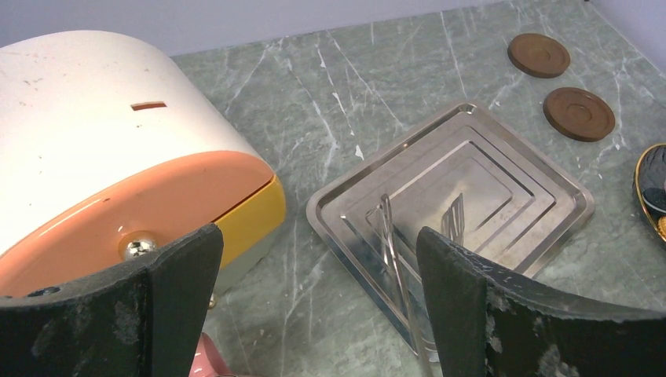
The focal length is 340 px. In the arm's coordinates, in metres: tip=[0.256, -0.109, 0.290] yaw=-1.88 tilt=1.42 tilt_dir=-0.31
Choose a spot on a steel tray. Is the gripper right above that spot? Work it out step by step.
Steel tray: at (461, 159)
Going straight down, the gripper lands at: (315, 327)
Error right in the image ~ 0.212 m
Error up in the image ~ 0.242 m
Image right, in the arm's axes = (cos(yaw), sin(yaw)) = (cos(-1.88), sin(-1.88)) = (-0.304, -0.953)
Image up, in the arm's axes = (-sin(yaw), cos(yaw)) = (0.953, -0.304)
Move = error right * image right + error up * image up = 0.212 * (-0.304, -0.953) + 0.242 * (0.953, -0.304) = (0.166, -0.276) m
Goal = tip + move = (0.256, -0.109) + (0.166, -0.276) = (0.422, -0.385) m
Length of the move = sqrt(0.166**2 + (-0.276)**2) = 0.322 m
Lined up (within 0.02 m)? 0.322 >= 0.02, so no
